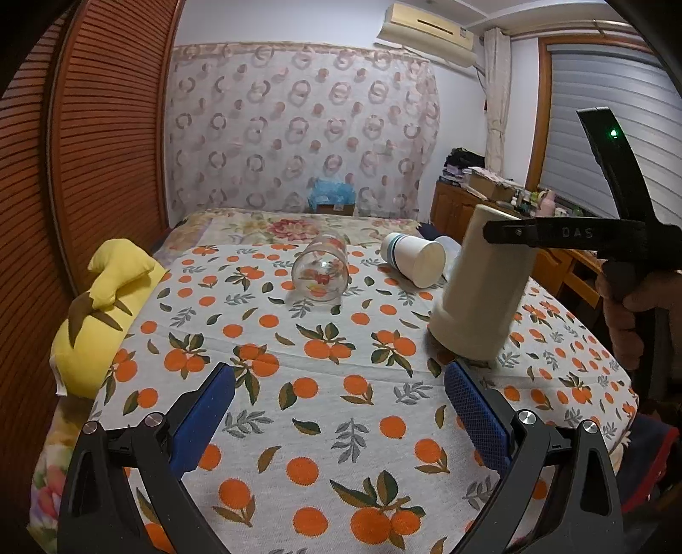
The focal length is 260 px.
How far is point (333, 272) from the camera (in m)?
0.302
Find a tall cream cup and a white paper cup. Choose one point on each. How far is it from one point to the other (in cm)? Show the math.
Tall cream cup: at (484, 284), depth ≈ 20.1 cm
White paper cup: at (414, 258), depth ≈ 33.9 cm
Gap in the image plane ≈ 4.5 cm
Depth gap = 33.9 - 20.1 = 13.8 cm
Distance = √(gap in the image plane² + depth gap²) = √(4.5² + 13.8²) = 14.5 cm
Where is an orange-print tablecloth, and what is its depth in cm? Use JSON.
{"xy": [298, 384], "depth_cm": 20.8}
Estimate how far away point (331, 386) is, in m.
0.210
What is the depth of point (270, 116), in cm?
168.4
